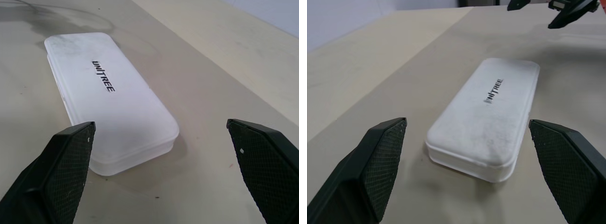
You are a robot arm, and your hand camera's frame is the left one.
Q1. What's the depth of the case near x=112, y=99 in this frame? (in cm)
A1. Approximately 18.3 centimeters.

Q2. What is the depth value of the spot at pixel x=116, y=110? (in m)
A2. Depth: 0.174 meters.

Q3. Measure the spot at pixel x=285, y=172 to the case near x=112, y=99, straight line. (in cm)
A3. Best guess: 14.7 centimeters.

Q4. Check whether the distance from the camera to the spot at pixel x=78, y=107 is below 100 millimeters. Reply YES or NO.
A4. NO

